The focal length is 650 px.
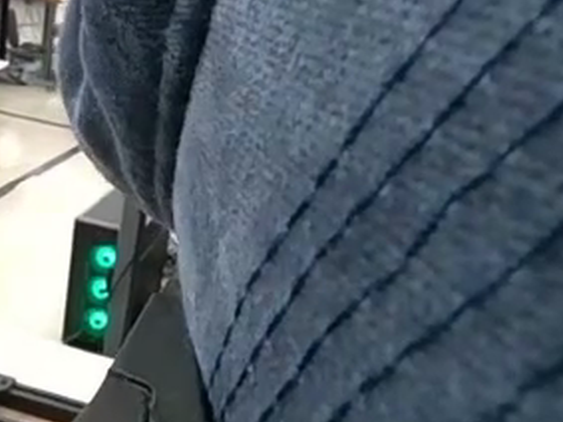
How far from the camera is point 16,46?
195.68 inches

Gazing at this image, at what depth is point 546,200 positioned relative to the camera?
5.1cm

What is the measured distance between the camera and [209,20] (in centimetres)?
9.5

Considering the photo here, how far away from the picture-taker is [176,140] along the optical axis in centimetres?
10.6

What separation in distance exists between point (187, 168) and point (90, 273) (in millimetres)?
2084

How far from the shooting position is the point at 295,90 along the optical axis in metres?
0.072

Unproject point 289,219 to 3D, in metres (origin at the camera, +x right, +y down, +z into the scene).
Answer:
(0.001, 0.001, 0.070)

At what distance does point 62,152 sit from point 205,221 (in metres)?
4.357

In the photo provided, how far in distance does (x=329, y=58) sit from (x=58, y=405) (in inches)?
25.12

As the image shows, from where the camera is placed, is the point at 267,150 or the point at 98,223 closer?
the point at 267,150

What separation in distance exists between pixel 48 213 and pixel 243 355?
3.345 m

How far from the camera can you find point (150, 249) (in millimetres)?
2012

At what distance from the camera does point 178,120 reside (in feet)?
0.343

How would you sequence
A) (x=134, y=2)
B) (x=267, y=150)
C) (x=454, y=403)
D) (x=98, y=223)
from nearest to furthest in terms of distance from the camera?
(x=454, y=403), (x=267, y=150), (x=134, y=2), (x=98, y=223)

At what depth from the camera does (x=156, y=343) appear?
8.4 cm

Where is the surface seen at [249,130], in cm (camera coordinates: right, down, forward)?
(-0.4, -1.0, 7.9)

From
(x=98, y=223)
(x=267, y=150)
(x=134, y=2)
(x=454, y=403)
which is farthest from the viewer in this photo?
(x=98, y=223)

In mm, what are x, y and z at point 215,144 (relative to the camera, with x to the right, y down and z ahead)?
(-9, -9, 86)

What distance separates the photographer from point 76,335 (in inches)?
84.04

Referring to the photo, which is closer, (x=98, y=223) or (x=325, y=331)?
(x=325, y=331)

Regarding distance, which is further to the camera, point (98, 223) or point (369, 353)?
point (98, 223)

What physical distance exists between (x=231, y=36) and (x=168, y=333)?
4.1 cm

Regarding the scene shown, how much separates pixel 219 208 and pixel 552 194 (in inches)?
1.71
